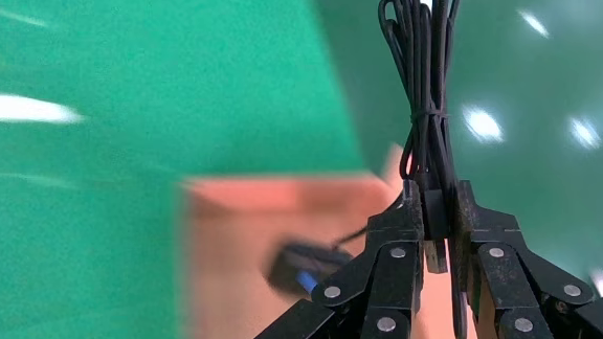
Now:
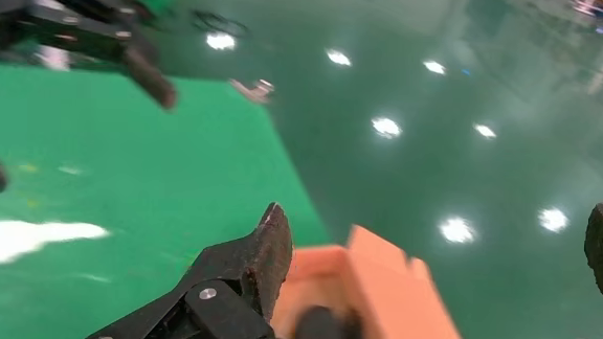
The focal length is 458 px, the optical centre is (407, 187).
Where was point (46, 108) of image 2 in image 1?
out of view
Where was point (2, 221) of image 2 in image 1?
out of view
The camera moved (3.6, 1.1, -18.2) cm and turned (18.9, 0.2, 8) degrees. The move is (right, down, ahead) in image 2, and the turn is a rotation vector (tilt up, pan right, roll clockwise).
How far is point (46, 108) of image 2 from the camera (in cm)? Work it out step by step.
Match in image 1: out of view, so can't triangulate
Depth ~ 64.5 cm
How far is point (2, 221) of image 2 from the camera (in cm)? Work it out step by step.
Match in image 1: out of view, so can't triangulate
Depth ~ 50.2 cm
